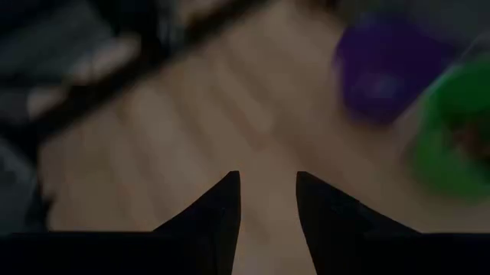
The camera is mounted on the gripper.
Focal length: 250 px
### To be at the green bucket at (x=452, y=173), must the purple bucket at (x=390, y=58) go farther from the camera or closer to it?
closer

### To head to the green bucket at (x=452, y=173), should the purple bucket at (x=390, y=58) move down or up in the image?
down

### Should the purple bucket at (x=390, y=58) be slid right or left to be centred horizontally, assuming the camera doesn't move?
left

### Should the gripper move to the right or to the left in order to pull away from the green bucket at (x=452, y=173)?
left

